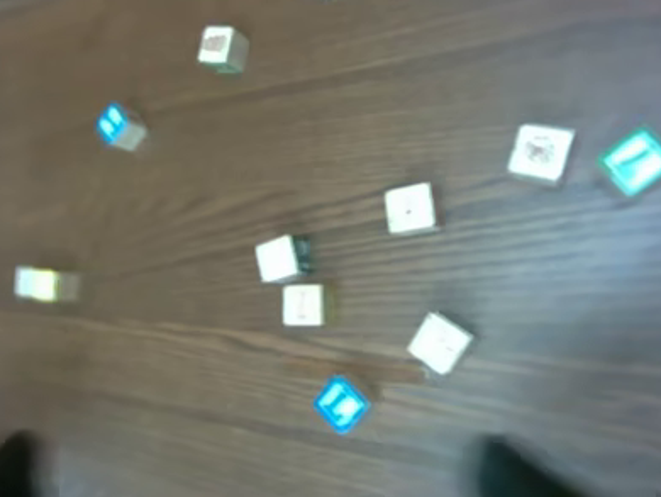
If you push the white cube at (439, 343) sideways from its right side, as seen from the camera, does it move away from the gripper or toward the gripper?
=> Toward the gripper
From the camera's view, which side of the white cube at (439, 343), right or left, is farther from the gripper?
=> Right
